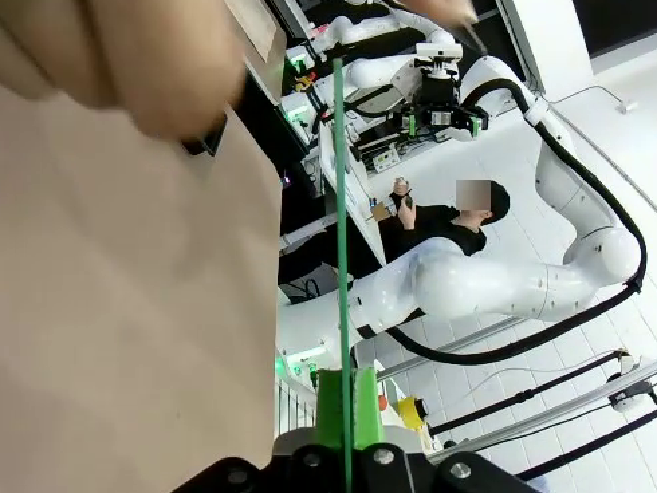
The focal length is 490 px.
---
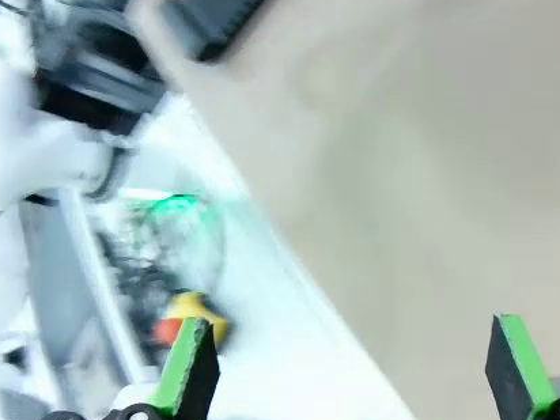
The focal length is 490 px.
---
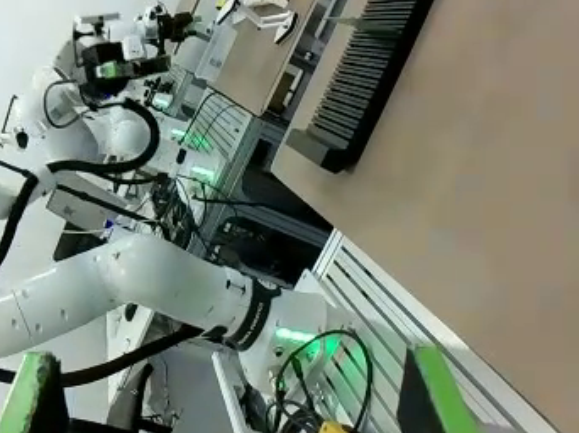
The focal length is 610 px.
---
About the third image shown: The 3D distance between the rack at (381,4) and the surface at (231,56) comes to 179 centimeters.
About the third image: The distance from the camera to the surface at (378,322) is 93 centimeters.
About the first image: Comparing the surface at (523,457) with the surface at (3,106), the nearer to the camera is the surface at (3,106).
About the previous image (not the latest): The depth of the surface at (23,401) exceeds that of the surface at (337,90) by 60 centimeters.
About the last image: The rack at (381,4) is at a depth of 91 centimeters.
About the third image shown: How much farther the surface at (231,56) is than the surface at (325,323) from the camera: 158 centimeters.
